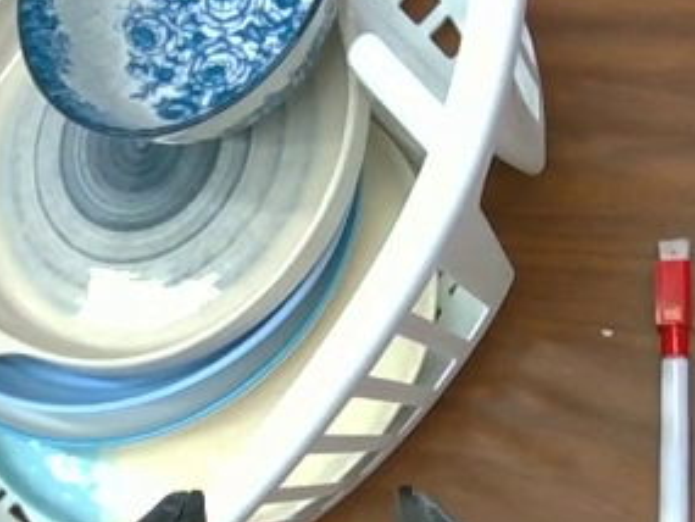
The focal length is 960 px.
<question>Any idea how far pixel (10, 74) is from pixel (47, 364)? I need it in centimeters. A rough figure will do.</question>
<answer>13 centimetres</answer>
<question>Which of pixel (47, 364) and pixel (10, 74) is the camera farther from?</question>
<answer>Pixel (10, 74)</answer>
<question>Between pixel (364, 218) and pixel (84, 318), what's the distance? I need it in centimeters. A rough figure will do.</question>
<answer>11 centimetres</answer>
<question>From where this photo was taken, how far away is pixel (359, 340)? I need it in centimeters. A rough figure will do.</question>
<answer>22 centimetres</answer>
